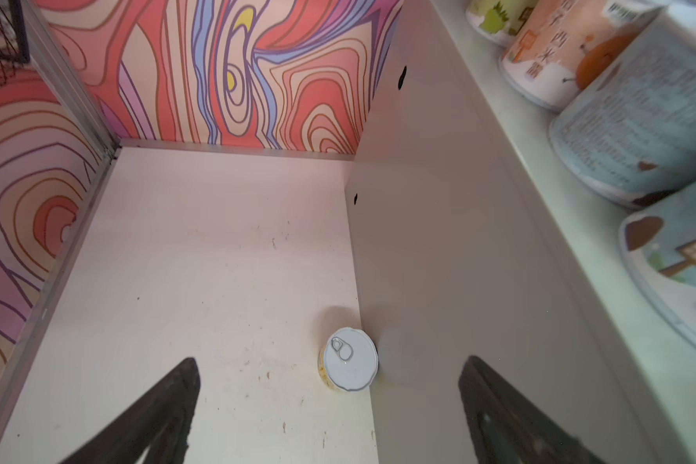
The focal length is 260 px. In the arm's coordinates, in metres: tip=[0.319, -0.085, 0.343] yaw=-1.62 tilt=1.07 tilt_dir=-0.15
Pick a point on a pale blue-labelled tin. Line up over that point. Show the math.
Pale blue-labelled tin: at (624, 136)
Where the gripper would land: (283, 406)
Offset right in the image ≈ 0.143 m
Offset up in the image ≈ 0.094 m
Image right, in the arm's axes = (cos(yaw), sin(yaw)) = (cos(-1.62), sin(-1.62)) = (-0.049, -0.999)
Image up, in the arm's axes = (-sin(yaw), cos(yaw)) = (0.999, -0.049)
Move = offset right * image right + offset up * image up = 0.143 * (-0.049, -0.999) + 0.094 * (0.999, -0.049) = (0.087, -0.147) m
New position = tip + move = (0.319, -0.085) + (0.087, -0.147) = (0.406, -0.232) m
Distance to move = sqrt(0.087^2 + (-0.147)^2) = 0.171 m
Lined up to begin with (within 0.02 m)? 0.171 >= 0.02, so no
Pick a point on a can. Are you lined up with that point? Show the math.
Can: at (347, 358)
Where the gripper would land: (283, 406)
Offset right in the image ≈ 0.079 m
Offset up in the image ≈ 0.048 m
Image right, in the arm's axes = (cos(yaw), sin(yaw)) = (cos(-1.62), sin(-1.62)) = (-0.049, -0.999)
Image up, in the arm's axes = (-sin(yaw), cos(yaw)) = (0.999, -0.049)
Move = offset right * image right + offset up * image up = 0.079 * (-0.049, -0.999) + 0.048 * (0.999, -0.049) = (0.044, -0.081) m
New position = tip + move = (0.319, -0.085) + (0.044, -0.081) = (0.363, -0.166) m
Distance to move = sqrt(0.044^2 + (-0.081)^2) = 0.092 m
Lined up (within 0.02 m)? 0.092 >= 0.02, so no
